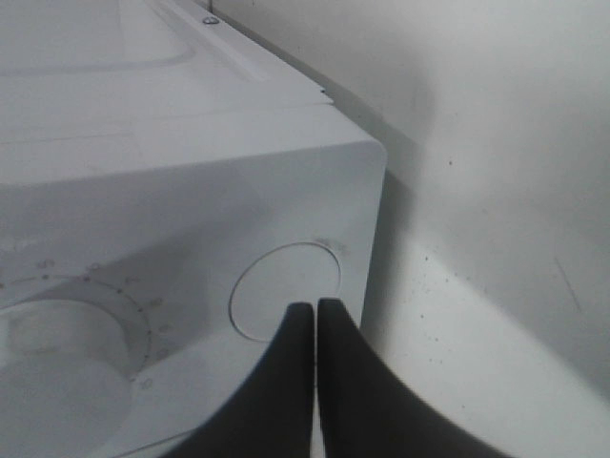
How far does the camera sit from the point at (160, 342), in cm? 12.6 cm
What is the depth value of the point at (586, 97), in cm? 9.5 cm
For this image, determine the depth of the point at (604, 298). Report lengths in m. 0.098 m
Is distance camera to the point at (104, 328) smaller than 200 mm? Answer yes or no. yes
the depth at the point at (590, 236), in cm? 9.9 cm
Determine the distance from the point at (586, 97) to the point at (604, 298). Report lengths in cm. 4.0 cm
